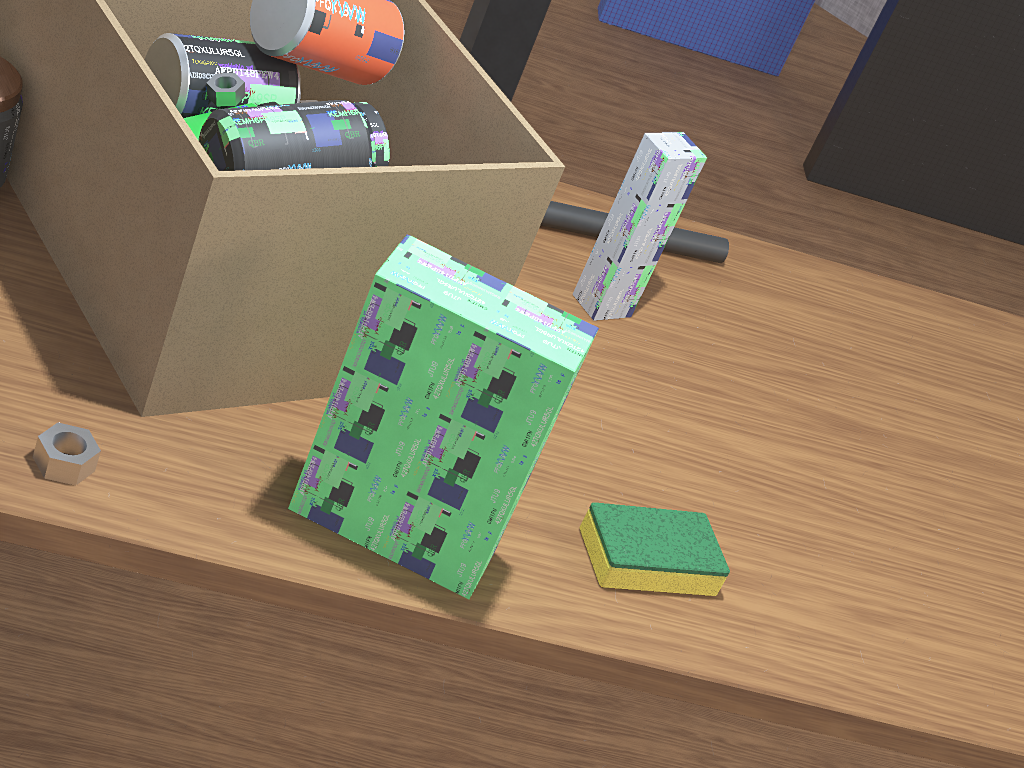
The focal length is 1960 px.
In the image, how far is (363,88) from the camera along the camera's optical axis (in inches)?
67.64

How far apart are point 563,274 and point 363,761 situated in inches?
37.73

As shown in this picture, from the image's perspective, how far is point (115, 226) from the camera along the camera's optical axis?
146.5cm

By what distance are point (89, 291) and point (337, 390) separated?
26.4cm

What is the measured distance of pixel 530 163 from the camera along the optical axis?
4.892 feet

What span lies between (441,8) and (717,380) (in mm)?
2624

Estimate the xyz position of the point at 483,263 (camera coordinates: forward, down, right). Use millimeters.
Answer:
(1535, -94, -22)

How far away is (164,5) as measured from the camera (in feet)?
5.617

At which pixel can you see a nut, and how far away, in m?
(62,462), 1.365 m

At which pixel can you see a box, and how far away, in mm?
[639, 225], 1702 mm

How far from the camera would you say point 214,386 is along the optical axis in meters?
1.475

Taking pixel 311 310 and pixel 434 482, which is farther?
pixel 311 310

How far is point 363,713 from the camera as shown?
8.495 ft

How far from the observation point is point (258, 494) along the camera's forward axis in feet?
4.711

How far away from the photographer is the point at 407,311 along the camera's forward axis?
1.315 meters

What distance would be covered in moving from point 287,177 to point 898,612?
0.613 metres

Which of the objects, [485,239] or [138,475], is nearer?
[138,475]

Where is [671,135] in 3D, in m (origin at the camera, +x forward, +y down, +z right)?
(1.693, -0.214, 0.137)

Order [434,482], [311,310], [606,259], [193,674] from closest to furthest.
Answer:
[434,482] → [311,310] → [606,259] → [193,674]
